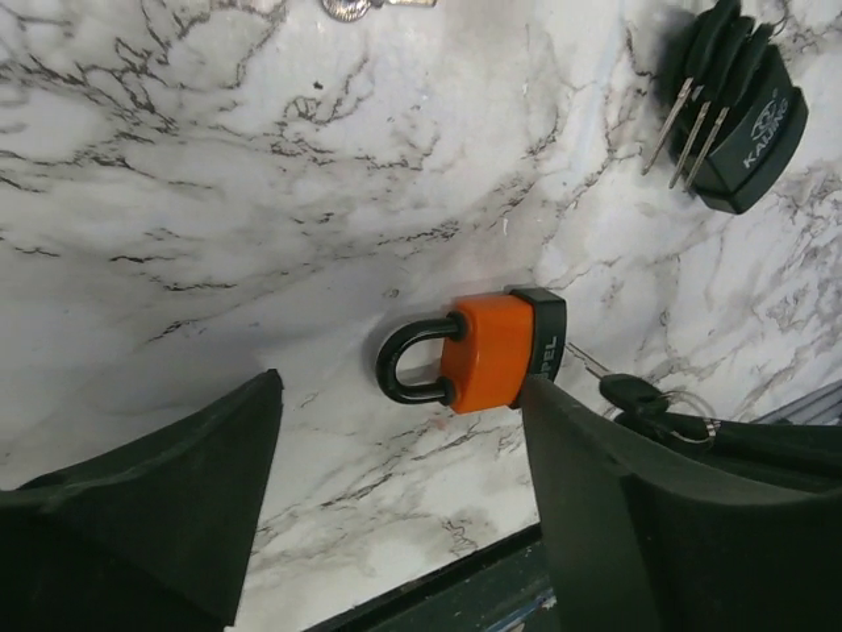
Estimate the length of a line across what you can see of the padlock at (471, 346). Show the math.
True span ≈ 4.2 cm
Endpoints: (466, 298), (478, 409)
Apparent span = √((478 − 466)² + (409 − 298)²) = 112 px
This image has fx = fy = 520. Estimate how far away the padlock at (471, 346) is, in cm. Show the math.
Depth = focal length × true span / apparent span = 520 × 4.2 / 112 = 19.5 cm
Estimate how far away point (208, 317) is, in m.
0.138
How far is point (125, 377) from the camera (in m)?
0.131
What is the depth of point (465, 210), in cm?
17.4
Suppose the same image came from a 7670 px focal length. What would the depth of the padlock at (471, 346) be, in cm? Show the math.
Depth = focal length × true span / apparent span = 7670 × 4.2 / 112 = 287.6 cm
